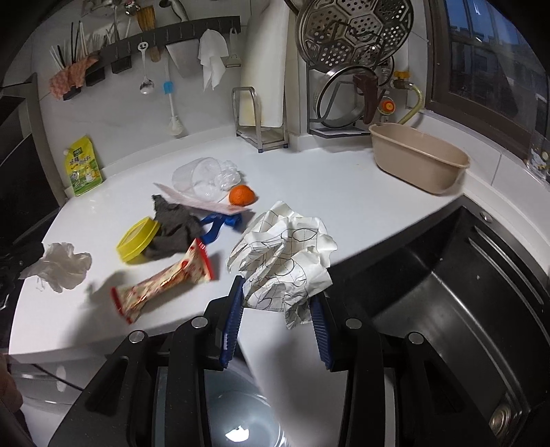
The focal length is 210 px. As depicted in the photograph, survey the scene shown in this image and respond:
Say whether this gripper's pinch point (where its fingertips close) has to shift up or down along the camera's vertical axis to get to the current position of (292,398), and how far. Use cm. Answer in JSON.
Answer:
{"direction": "down", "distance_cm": 9.1}

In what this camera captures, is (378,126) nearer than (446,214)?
No

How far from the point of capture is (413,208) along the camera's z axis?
0.30 meters

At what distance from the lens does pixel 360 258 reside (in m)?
0.23

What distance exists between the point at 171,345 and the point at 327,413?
0.448 feet

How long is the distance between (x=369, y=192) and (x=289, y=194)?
0.14 metres

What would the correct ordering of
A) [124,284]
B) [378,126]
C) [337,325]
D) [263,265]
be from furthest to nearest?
[378,126] → [124,284] → [263,265] → [337,325]

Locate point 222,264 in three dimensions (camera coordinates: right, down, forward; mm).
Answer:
(-62, 34, 239)

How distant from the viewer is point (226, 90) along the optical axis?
0.55 metres

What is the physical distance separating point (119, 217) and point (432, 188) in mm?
619

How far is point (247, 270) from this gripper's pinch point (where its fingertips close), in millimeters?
37

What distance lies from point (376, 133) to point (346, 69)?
0.498 ft

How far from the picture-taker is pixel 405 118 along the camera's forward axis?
436 mm

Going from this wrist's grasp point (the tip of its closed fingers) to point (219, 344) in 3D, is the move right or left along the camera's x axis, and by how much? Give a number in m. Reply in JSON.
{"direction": "left", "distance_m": 0.022}

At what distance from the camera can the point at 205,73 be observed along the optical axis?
17.24 inches

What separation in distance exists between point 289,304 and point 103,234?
1.262 ft

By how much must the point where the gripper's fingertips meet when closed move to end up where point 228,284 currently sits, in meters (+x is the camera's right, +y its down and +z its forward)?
(-0.052, 0.016, 0.088)

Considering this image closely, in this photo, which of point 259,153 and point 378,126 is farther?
point 259,153

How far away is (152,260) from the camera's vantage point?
9.65 inches

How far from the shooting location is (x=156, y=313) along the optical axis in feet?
0.62

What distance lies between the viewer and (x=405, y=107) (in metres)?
0.44

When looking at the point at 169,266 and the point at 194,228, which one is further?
the point at 194,228

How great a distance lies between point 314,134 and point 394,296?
15.76 inches

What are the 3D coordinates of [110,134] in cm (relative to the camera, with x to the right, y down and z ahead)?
(-52.2, -31.6, 45.7)

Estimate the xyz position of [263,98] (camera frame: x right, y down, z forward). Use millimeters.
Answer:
(-29, -305, 403)

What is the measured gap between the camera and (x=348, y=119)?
467mm

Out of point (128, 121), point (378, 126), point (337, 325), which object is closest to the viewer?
point (337, 325)
